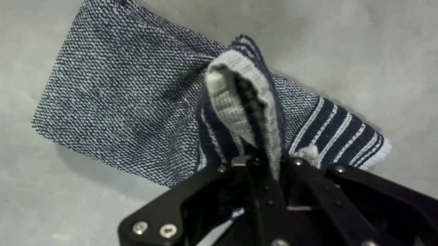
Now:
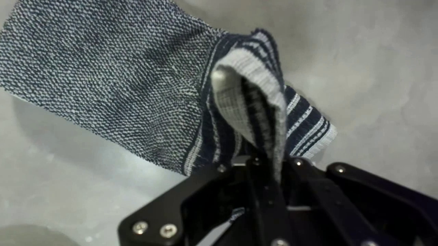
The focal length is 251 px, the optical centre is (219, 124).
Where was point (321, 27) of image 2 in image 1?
[366, 42]
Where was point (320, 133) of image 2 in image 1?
[375, 148]
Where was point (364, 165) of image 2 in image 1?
[417, 171]
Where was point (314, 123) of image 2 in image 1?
[369, 140]
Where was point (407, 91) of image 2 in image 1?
out of view
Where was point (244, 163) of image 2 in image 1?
on the gripper
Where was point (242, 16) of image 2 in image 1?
[287, 44]
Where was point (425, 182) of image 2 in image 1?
out of view
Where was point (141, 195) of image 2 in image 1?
hidden
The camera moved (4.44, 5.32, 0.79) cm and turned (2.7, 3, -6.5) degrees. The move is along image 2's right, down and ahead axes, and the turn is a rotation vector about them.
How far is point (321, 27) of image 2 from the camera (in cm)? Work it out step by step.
Same point in image 1: (366, 42)
Lens distortion: small
With the camera's turn undone = (366, 42) rotated by (-2.7, -3, 6.5) degrees = (354, 73)
Disparity in y = 73 - 27 = 46 px
Pixels from centre = 73 - 124 = -51 px
Depth = (focal length × move down - pixels from centre × move ahead) / disparity = (251 × 5.32 - (-51) × 0.79) / 46 = (1335.32 - (-40.29)) / 46 = 1375.61 / 46 = 29.9 cm
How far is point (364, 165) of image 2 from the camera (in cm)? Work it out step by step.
Same point in image 1: (417, 171)
Lens distortion: small
With the camera's turn undone = (417, 171) rotated by (-2.7, -3, 6.5) degrees = (392, 202)
Disparity in y = 202 - 165 = 37 px
Pixels from centre = 202 - 124 = 78 px
Depth = (focal length × move down - pixels from centre × move ahead) / disparity = (251 × 5.32 - 78 × 0.79) / 37 = (1335.32 - 61.62) / 37 = 1273.7 / 37 = 34.4 cm
